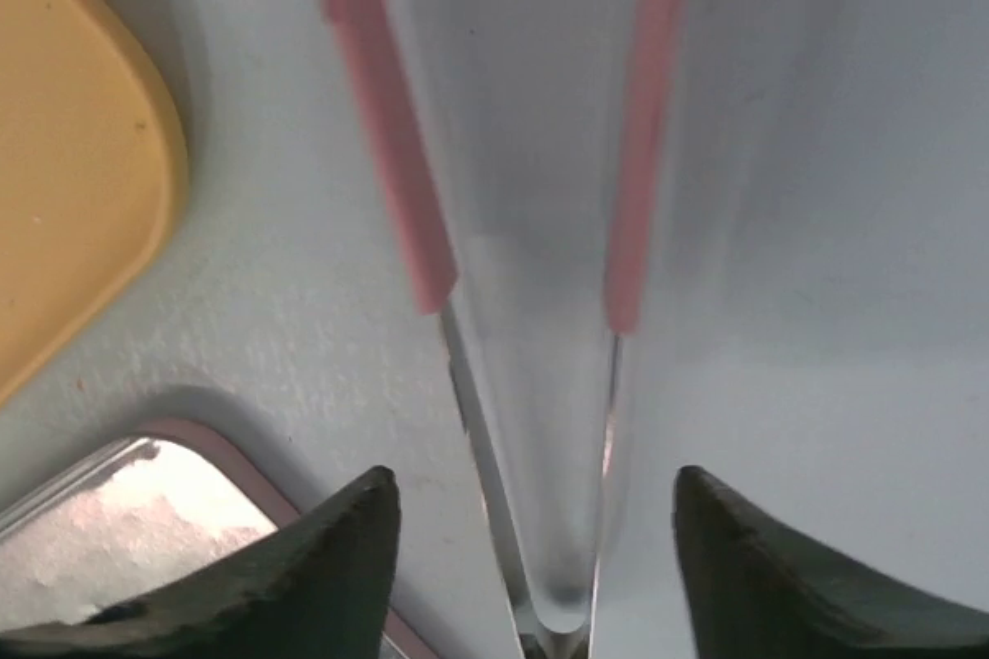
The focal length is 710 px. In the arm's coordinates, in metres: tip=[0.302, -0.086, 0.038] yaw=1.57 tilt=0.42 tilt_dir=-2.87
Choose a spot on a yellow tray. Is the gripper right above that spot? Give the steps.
Yellow tray: pixel (10, 156)
Spot straight below the gripper: (550, 406)
Offset right in the image ≈ -0.123 m
Offset up in the image ≈ 0.061 m
Image right, in the arm's axes = (cos(yaw), sin(yaw)) = (cos(1.57), sin(1.57)) = (0.001, 1.000)
Image up, in the arm's axes = (-sin(yaw), cos(yaw)) = (-1.000, 0.001)
Move = offset right · image right + offset up · image up = -0.123 · (0.001, 1.000) + 0.061 · (-1.000, 0.001) = (-0.061, -0.123) m
Goal = tip + move = (0.302, -0.086) + (-0.061, -0.123) = (0.241, -0.209) m
Length of the move = √((-0.061)² + (-0.123)²) = 0.137 m
Lined up (within 0.02 m)? 0.137 ≥ 0.02, so no
